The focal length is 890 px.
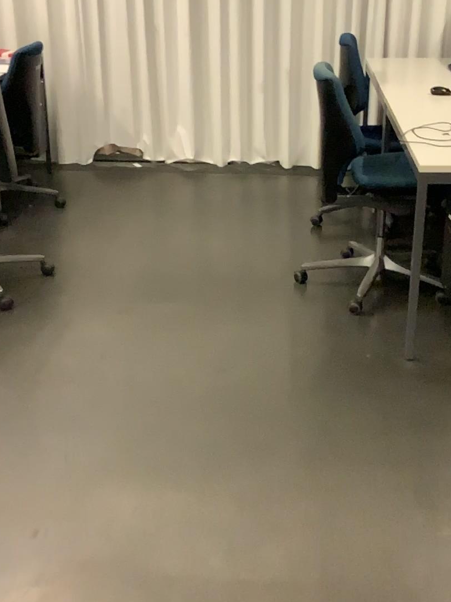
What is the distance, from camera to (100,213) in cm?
475

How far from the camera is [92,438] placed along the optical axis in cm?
275

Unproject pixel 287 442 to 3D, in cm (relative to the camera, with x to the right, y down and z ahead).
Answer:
(19, 43, 272)

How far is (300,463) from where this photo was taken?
262cm

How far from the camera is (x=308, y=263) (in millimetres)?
4062

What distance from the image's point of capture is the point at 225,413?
114 inches

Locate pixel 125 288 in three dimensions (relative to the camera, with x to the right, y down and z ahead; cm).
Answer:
(-43, -5, 382)

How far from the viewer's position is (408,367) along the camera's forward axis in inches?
123

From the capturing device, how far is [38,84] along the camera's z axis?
4.79 meters

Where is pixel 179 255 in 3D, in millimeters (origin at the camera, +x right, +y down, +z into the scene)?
(-216, -216, 4182)

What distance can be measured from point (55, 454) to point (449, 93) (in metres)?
2.47

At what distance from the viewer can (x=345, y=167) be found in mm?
3583

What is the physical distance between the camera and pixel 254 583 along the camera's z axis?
7.07ft
